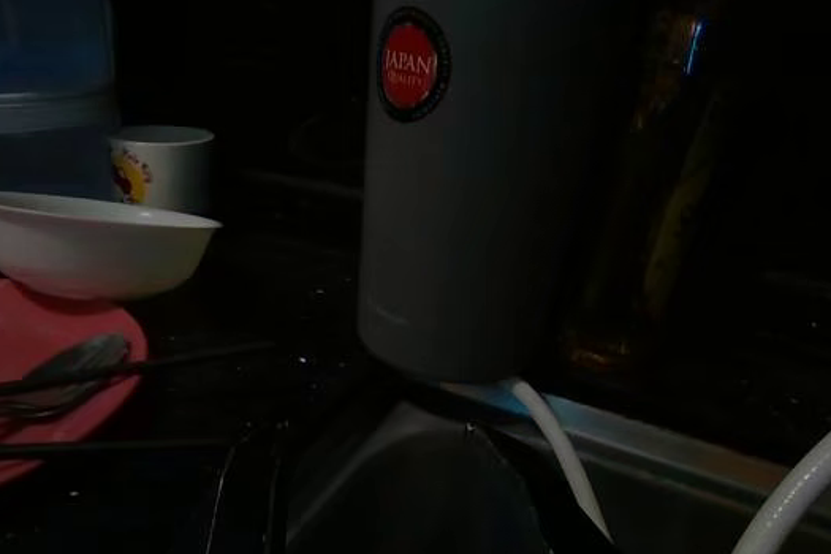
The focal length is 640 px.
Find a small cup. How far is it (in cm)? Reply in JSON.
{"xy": [160, 165], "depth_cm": 48.4}
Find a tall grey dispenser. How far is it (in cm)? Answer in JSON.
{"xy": [485, 165], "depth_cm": 29.1}
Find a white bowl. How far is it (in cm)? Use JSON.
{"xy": [86, 244], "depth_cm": 34.4}
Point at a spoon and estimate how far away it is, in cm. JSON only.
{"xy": [59, 363], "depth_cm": 33.1}
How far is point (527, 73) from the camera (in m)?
0.27
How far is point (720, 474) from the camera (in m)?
0.33
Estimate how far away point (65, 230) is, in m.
0.34
